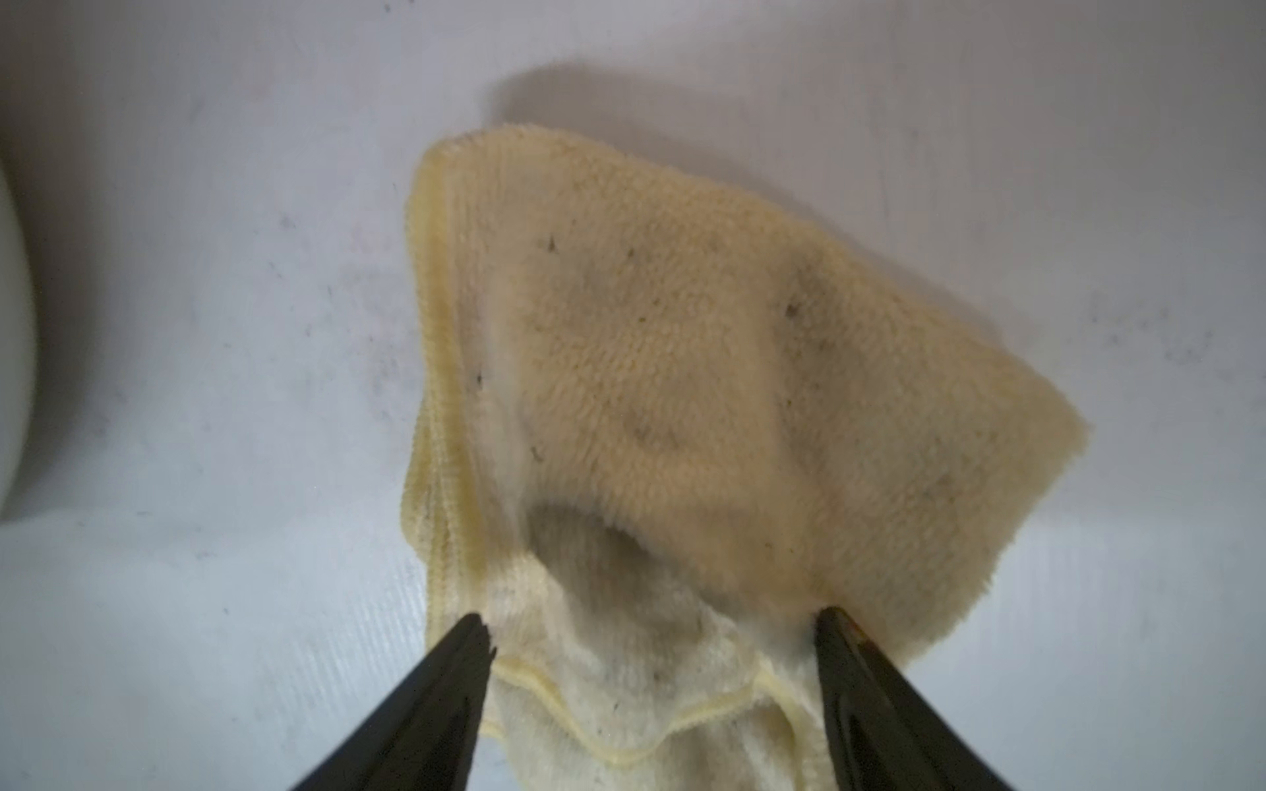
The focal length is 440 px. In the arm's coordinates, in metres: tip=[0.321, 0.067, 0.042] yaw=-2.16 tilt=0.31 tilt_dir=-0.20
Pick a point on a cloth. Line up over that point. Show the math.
Cloth: pixel (684, 357)
Going straight down, the gripper lands at: (642, 641)
Error right in the image ≈ 0.008 m
Error up in the image ≈ 0.057 m
Image right, in the arm's axes = (cos(yaw), sin(yaw)) = (cos(-2.16), sin(-2.16)) = (-0.556, -0.831)
Image up, in the arm's axes = (-sin(yaw), cos(yaw)) = (0.831, -0.556)
Move = error right · image right + error up · image up = 0.008 · (-0.556, -0.831) + 0.057 · (0.831, -0.556) = (0.043, -0.038) m
Target = tip + move = (0.321, 0.067) + (0.043, -0.038) = (0.364, 0.029) m
Distance to move = √(0.043² + (-0.038)²) = 0.057 m
Already lined up (within 0.02 m)? 0.057 ≥ 0.02, so no
